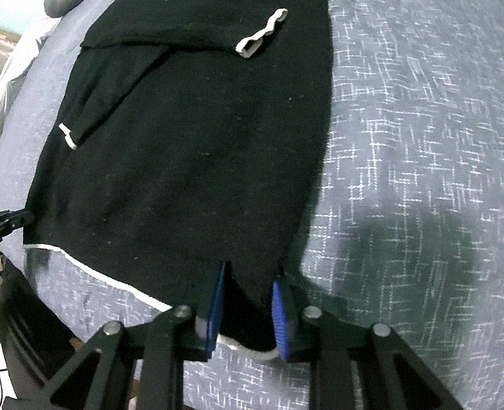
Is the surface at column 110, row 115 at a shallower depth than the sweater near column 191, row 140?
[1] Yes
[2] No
[2] No

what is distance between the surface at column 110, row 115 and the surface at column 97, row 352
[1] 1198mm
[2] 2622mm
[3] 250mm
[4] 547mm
[3] 250mm

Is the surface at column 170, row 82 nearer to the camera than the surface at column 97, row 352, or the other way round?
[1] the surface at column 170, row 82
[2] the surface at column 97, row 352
[2] the surface at column 97, row 352

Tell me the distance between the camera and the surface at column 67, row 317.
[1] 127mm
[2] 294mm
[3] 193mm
[3] 193mm

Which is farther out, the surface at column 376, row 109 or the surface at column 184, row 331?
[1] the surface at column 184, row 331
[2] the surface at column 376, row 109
[2] the surface at column 376, row 109

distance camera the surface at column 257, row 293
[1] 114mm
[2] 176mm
[1] 114mm

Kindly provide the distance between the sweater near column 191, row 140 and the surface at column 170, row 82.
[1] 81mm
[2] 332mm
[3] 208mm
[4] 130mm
[1] 81mm

